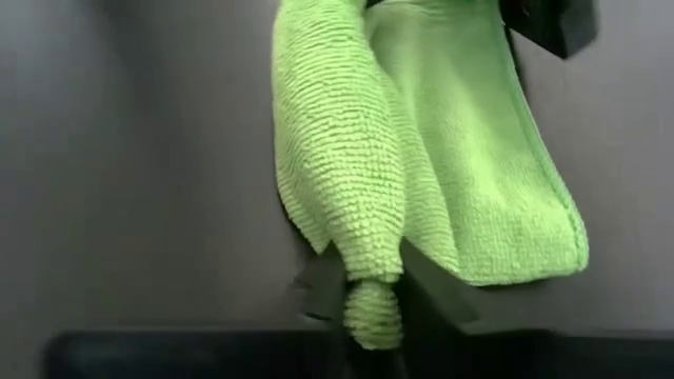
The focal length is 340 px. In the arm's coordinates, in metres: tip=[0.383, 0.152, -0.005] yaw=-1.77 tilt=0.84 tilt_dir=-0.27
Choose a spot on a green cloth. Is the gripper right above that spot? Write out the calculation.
Green cloth: pixel (413, 158)
Where the gripper would land: (372, 248)
Error right in the picture ≈ 0.014 m
Error up in the picture ≈ 0.028 m
Picture right, in the arm's axes = (cos(yaw), sin(yaw)) = (cos(-1.77), sin(-1.77)) = (-0.198, -0.980)
Picture up, in the arm's axes = (-sin(yaw), cos(yaw)) = (0.980, -0.198)
Move = error right × picture right + error up × picture up = 0.014 × (-0.198, -0.980) + 0.028 × (0.980, -0.198) = (0.025, -0.019) m
Target = tip + move = (0.383, 0.152) + (0.025, -0.019) = (0.408, 0.133) m
Distance to move = √(0.025² + (-0.019)²) = 0.031 m
Lined up (within 0.02 m)? 0.031 ≥ 0.02, so no
